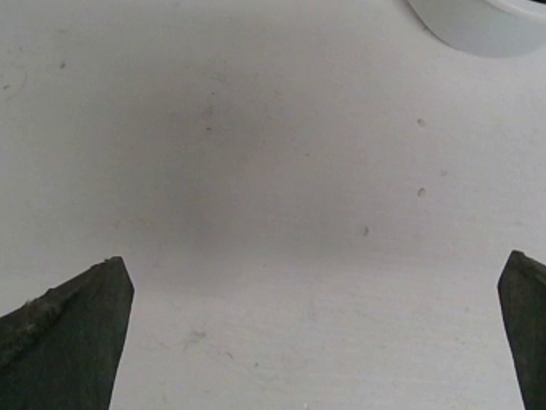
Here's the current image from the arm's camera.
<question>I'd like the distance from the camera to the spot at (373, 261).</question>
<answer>268 mm</answer>
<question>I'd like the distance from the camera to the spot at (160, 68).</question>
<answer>275 mm</answer>
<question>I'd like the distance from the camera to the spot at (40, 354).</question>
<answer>96 mm</answer>
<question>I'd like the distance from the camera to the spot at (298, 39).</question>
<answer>285 mm</answer>
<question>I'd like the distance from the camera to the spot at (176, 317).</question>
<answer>255 mm</answer>
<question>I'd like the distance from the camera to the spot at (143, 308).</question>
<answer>255 mm</answer>
